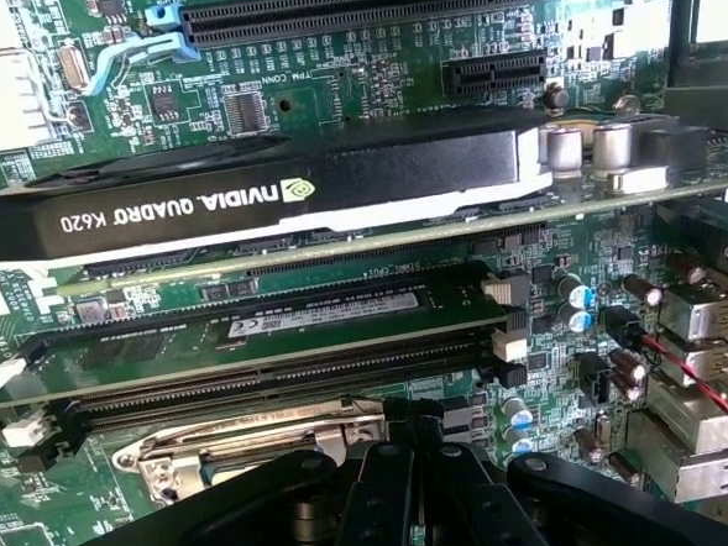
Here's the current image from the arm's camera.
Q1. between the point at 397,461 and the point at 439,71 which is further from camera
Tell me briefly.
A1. That would be the point at 439,71.

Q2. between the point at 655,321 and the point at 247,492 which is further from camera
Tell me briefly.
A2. That would be the point at 655,321.

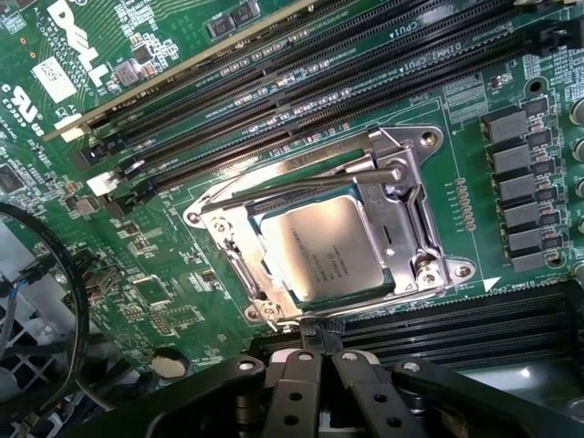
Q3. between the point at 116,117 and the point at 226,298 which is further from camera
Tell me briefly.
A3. That would be the point at 226,298.

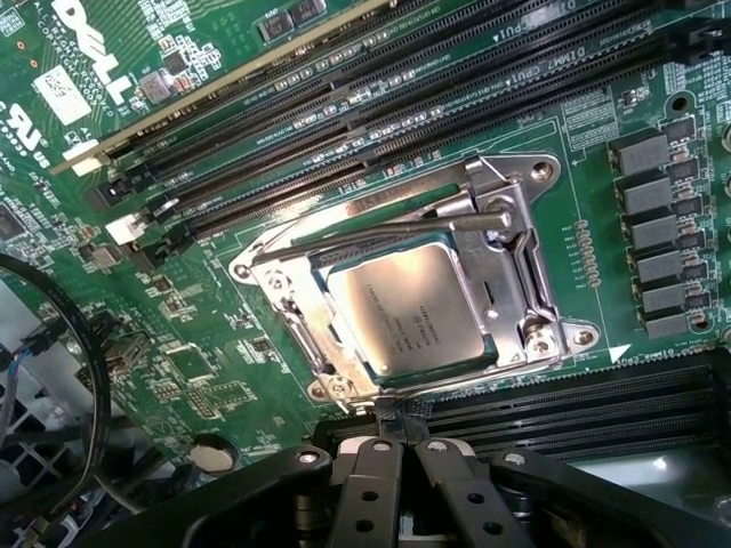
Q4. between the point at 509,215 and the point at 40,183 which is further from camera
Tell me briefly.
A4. That would be the point at 40,183.

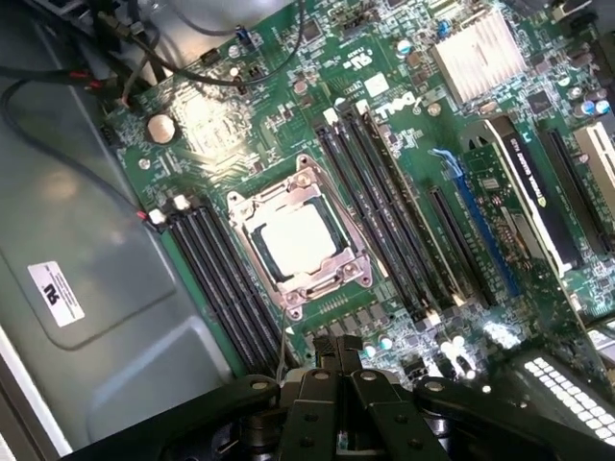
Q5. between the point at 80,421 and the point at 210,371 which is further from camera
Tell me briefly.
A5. That would be the point at 210,371.

